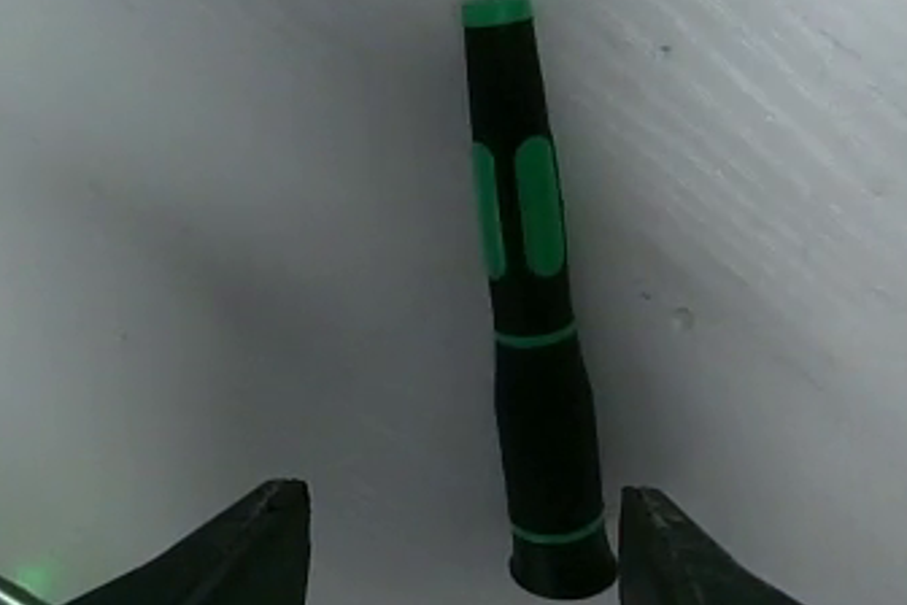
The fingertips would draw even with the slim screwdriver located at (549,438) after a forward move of 2.0 cm.
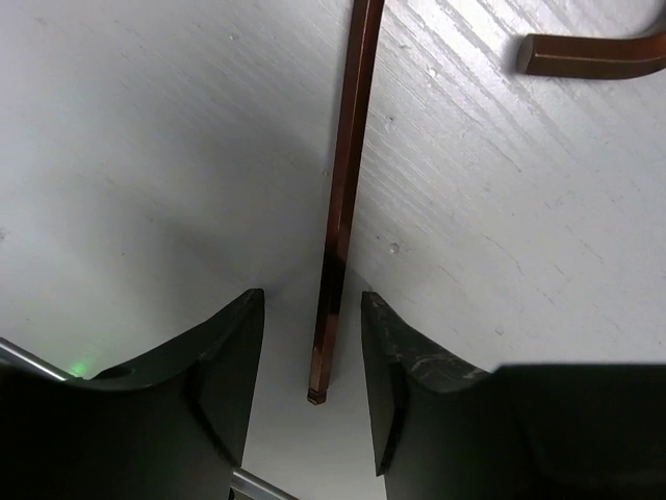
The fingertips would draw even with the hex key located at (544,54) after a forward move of 2.5 cm.
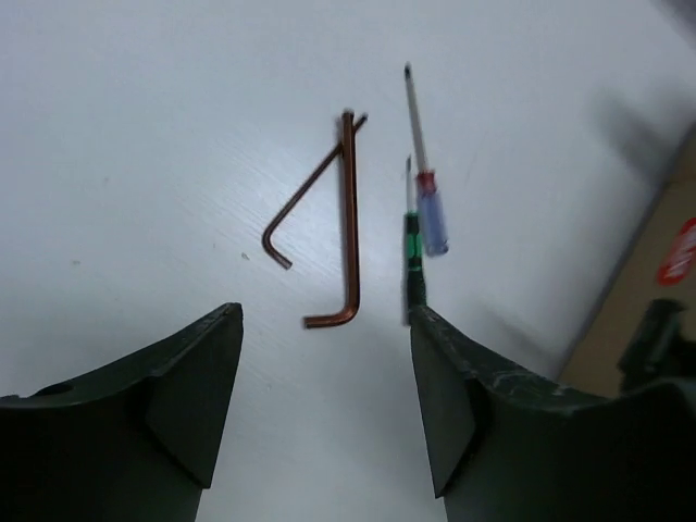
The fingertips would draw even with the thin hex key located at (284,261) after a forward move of 13.9 cm.
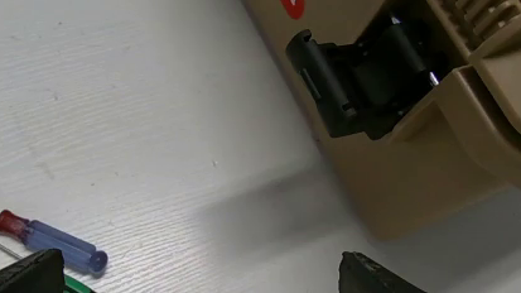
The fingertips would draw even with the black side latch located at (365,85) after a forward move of 12.5 cm.
